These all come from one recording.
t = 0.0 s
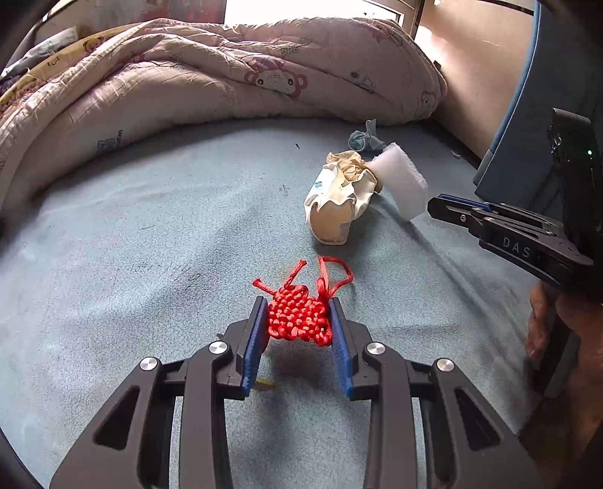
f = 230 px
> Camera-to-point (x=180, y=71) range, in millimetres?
237 millimetres
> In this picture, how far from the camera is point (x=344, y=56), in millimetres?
297 millimetres
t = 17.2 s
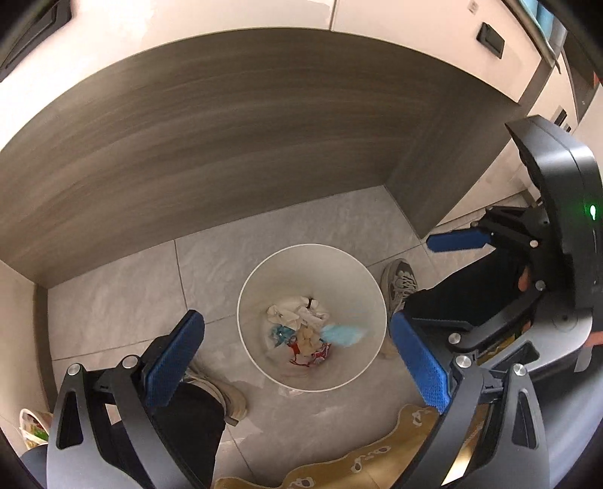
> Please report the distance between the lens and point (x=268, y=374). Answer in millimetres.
295 millimetres
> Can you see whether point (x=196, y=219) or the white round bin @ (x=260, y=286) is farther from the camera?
point (x=196, y=219)
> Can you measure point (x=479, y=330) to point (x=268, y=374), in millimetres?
281 millimetres
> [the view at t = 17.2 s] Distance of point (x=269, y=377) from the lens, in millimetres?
284 millimetres
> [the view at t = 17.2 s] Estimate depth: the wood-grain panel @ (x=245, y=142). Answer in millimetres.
461 millimetres
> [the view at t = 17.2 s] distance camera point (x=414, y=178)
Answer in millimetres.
695 millimetres
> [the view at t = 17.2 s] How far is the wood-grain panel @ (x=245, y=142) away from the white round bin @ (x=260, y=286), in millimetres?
306 millimetres
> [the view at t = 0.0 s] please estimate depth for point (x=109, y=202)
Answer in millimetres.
185 millimetres
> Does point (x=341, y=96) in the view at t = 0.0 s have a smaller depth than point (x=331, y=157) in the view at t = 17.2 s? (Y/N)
Y
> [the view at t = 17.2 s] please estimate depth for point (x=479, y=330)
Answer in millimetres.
90 millimetres
